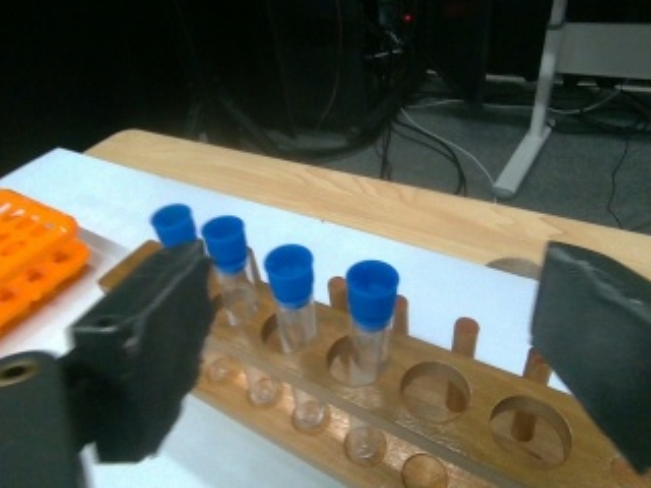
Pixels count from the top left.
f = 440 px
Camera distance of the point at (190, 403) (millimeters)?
It's 254 mm away.
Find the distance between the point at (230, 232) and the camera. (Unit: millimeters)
Around 164 mm.
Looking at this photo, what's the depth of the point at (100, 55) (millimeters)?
Around 1251 mm.
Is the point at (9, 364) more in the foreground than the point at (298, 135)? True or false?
True.
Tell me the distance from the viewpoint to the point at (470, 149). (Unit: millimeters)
I'd estimate 1595 mm.
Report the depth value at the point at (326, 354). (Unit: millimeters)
It's roughly 165 mm from the lens.
